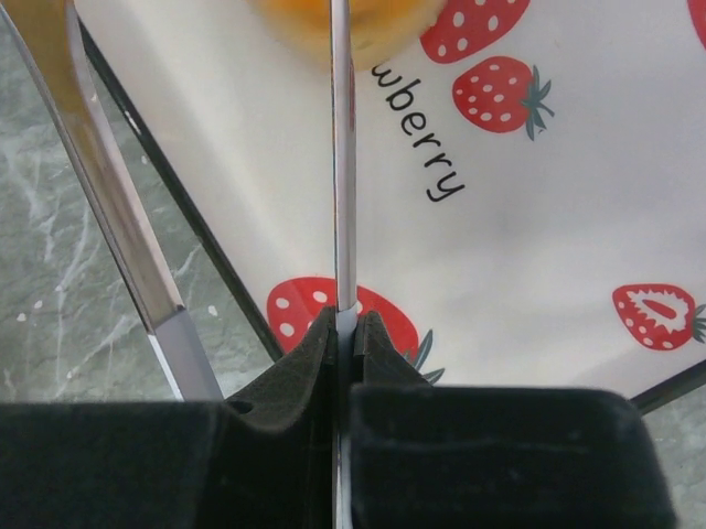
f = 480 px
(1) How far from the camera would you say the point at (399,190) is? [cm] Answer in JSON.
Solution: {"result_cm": 21.2}
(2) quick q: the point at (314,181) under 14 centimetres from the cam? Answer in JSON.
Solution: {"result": false}
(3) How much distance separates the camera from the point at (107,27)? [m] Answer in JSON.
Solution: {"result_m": 0.206}
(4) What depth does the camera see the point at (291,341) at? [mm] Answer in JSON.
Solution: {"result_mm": 214}
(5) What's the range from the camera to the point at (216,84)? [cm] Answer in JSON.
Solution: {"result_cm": 21.0}
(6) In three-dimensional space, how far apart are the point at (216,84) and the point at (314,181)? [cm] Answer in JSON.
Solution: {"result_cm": 6.0}
